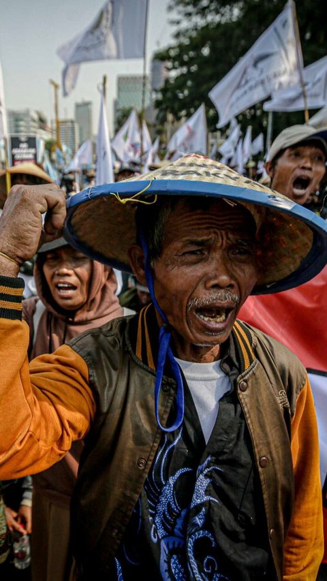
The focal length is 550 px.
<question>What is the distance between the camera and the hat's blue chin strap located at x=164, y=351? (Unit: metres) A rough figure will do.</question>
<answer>0.96</answer>
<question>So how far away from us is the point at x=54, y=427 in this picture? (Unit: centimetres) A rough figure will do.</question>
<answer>88</answer>
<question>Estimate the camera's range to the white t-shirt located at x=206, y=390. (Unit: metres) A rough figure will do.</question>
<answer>1.00</answer>
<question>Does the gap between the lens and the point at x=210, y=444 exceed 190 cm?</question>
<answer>No.</answer>
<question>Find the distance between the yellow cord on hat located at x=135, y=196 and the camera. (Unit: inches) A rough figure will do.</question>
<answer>37</answer>
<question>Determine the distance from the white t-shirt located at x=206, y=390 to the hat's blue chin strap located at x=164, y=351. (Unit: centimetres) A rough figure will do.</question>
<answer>11</answer>
